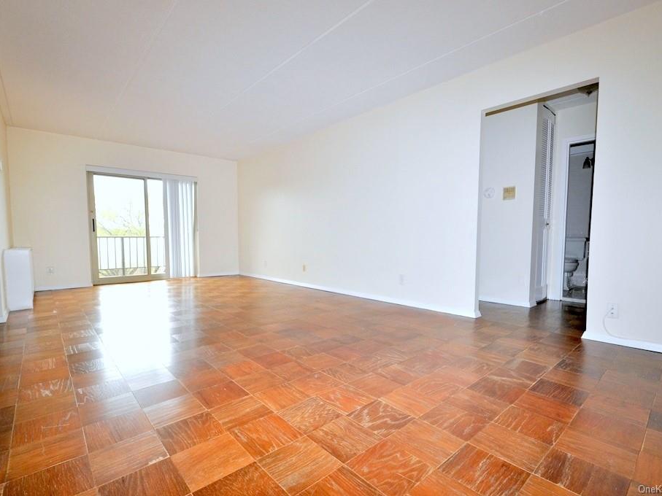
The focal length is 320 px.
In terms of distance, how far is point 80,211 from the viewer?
5313 mm

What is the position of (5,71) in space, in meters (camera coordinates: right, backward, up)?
(-3.15, -3.07, 1.71)

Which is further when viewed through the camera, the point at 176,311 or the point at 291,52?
the point at 176,311

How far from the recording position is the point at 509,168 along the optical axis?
4217mm

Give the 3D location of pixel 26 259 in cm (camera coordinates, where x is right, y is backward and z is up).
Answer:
(-360, -376, -13)

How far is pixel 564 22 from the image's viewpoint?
2518 mm

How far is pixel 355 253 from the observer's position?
466 centimetres

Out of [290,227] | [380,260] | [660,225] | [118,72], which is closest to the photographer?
[660,225]

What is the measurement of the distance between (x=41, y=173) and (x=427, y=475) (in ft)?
21.2

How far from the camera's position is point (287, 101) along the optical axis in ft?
12.9

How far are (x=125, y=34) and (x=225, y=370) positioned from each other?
270 cm

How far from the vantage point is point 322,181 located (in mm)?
5119

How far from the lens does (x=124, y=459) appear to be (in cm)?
123

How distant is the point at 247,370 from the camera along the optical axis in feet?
6.82

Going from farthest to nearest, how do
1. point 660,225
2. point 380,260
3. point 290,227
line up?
point 290,227 → point 380,260 → point 660,225

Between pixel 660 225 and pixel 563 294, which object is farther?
pixel 563 294

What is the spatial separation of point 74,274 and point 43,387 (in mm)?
4364

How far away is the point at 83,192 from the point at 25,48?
3144 mm

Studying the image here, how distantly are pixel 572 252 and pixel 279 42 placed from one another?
579 cm

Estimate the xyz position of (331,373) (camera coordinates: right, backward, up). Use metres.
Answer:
(0.00, -2.04, -0.79)

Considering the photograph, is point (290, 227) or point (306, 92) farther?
point (290, 227)

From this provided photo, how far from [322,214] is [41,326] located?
361 cm

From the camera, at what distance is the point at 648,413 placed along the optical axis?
161 centimetres
